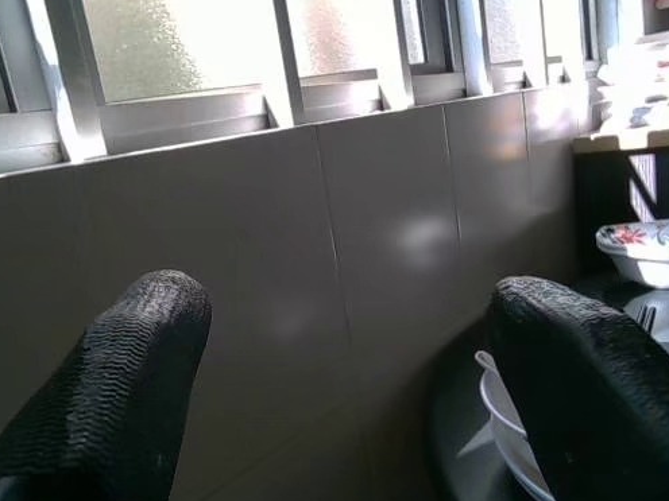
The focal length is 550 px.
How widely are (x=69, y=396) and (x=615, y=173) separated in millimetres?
871

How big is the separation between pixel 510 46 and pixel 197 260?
0.71 metres

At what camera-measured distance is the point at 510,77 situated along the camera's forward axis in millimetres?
853

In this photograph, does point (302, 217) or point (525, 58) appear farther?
point (525, 58)

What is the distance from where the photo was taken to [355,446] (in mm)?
475

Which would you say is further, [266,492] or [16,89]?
[266,492]

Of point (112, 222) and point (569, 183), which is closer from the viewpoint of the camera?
point (112, 222)

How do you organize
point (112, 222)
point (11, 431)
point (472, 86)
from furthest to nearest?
1. point (472, 86)
2. point (112, 222)
3. point (11, 431)

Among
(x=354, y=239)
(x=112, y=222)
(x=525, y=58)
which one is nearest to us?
(x=112, y=222)

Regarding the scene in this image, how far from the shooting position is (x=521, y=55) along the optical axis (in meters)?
0.88

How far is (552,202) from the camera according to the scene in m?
0.78

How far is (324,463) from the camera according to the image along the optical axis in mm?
448

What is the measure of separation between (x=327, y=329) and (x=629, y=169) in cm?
58.2

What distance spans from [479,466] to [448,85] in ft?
1.67

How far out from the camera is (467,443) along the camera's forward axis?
0.40 metres

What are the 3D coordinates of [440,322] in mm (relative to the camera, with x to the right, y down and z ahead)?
(108, 75, 567)

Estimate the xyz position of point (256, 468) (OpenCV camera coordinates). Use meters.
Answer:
(-0.057, 0.158, 0.394)

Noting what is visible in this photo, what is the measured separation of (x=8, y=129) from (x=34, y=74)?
1.61 inches

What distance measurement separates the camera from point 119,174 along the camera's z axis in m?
0.30

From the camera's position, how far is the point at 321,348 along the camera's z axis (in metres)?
0.44

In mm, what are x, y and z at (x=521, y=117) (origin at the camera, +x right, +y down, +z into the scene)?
(240, -172, 706)

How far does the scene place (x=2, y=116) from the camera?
328 mm

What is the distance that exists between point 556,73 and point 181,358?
1.04 meters
